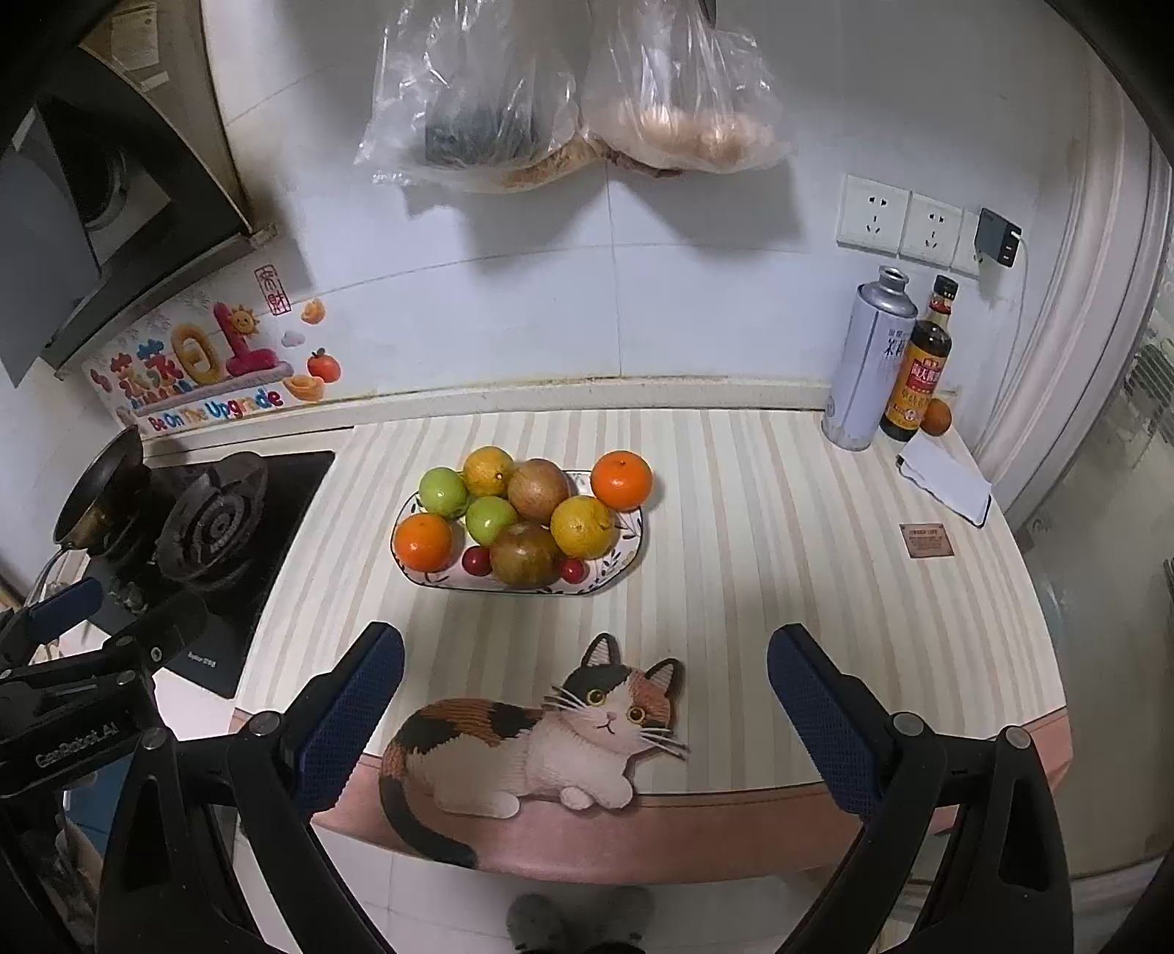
Would moving the gripper rightward in the image take it from the printed calico cat toward the sauce bottle at 927,349?
Yes.

From the camera's viewpoint, would 'go left of the printed calico cat' be a good hint for finding the sauce bottle at 927,349?
No.

